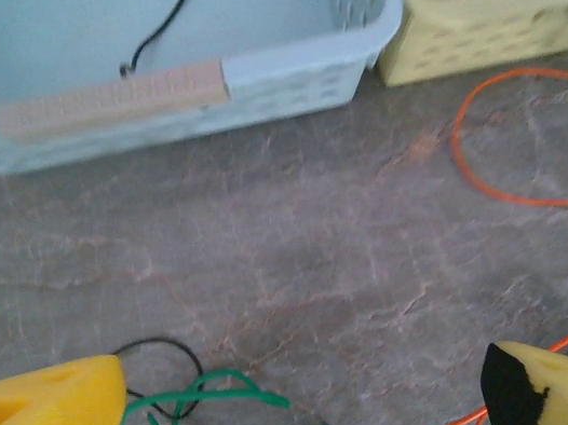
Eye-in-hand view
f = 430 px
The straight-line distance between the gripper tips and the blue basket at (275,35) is 188 millimetres.
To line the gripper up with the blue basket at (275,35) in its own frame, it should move 15 millimetres to the left and 57 millimetres up.
